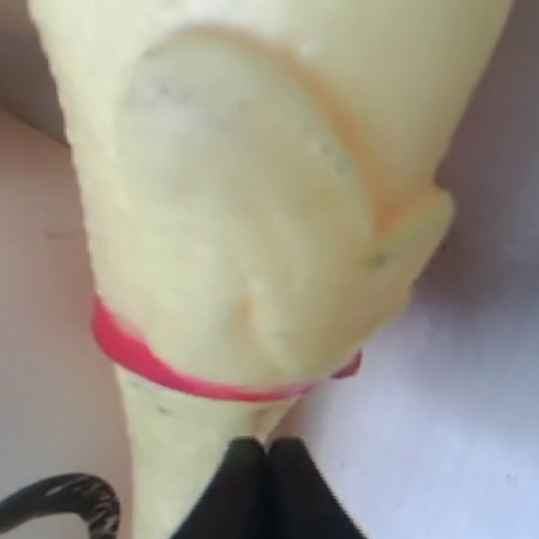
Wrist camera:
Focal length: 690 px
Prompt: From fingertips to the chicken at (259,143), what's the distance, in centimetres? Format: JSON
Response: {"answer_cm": 6.7}

